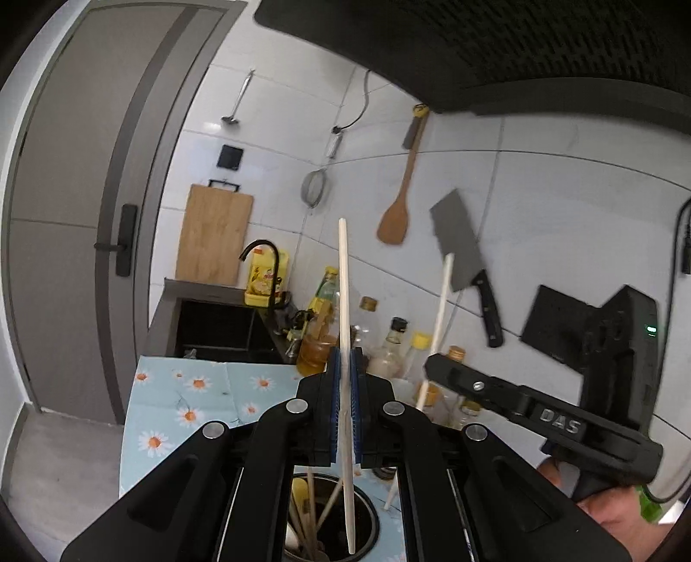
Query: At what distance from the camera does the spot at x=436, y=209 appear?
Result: Close to 49.6 centimeters.
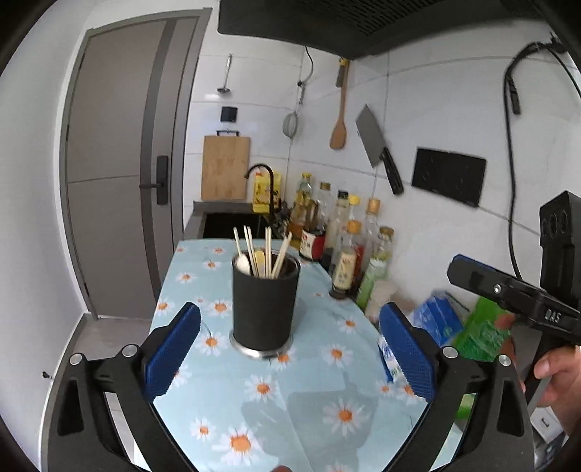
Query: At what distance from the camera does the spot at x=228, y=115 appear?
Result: Close to 104.7 centimeters.
